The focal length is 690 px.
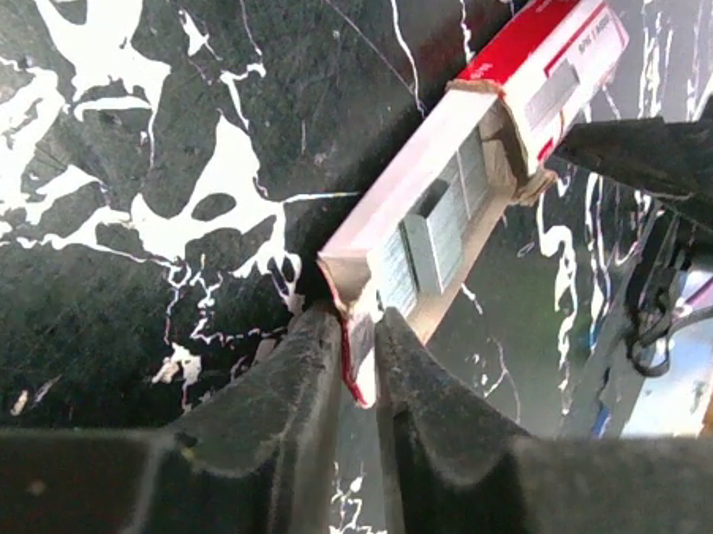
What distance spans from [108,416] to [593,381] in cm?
30.6

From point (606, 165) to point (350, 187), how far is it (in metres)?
0.10

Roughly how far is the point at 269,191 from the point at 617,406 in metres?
0.36

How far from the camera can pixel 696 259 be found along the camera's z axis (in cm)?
43.7

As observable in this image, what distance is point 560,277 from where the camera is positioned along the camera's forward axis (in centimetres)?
28.0

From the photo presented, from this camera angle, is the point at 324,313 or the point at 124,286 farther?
the point at 324,313

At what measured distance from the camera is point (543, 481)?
4.1cm

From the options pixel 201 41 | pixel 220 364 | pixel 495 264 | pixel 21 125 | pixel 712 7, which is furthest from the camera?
pixel 712 7

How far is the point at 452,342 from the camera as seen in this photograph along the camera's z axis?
0.21 m

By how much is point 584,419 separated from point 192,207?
1.008 ft

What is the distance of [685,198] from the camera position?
198 millimetres

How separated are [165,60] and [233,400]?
0.05m

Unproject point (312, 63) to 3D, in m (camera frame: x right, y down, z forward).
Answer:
(-0.009, -0.039, 0.131)

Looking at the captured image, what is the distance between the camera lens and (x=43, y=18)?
0.09 m

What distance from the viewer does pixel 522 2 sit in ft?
0.65

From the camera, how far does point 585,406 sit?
36.5 cm

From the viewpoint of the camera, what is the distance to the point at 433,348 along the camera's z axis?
11.3cm

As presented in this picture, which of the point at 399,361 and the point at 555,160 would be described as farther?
the point at 555,160

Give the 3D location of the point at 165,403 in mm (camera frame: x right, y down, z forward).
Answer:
(-33, 24, 121)

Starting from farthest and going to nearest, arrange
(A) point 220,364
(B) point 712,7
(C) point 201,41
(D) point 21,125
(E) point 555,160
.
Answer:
(B) point 712,7 > (E) point 555,160 > (A) point 220,364 > (C) point 201,41 > (D) point 21,125

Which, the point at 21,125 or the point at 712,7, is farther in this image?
the point at 712,7

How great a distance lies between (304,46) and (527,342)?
6.79 inches

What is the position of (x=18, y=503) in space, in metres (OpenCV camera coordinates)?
(-0.017, 0.012, 0.034)
